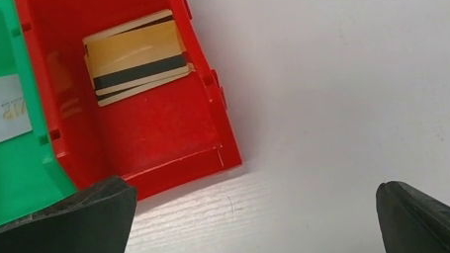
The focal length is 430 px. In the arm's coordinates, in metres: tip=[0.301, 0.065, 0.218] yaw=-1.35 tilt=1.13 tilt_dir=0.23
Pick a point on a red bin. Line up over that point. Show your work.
Red bin: at (154, 139)
Where the gripper would land: (263, 219)
Gap right in the image: about -0.094 m
Gap up in the image: about 0.067 m
Image right, in the arm's axes = (cos(yaw), sin(yaw)) = (cos(-1.35), sin(-1.35)) = (0.219, -0.976)
Image up, in the arm's axes = (-sin(yaw), cos(yaw)) = (0.976, 0.219)
Move = gap right * image right + gap up * image up = -0.094 * (0.219, -0.976) + 0.067 * (0.976, 0.219) = (0.045, 0.106) m
New position = tip + move = (0.301, 0.065) + (0.045, 0.106) = (0.346, 0.171) m
Distance to move = sqrt(0.045^2 + 0.106^2) = 0.115 m
Lined up before the move (within 0.02 m)? 0.115 >= 0.02, so no
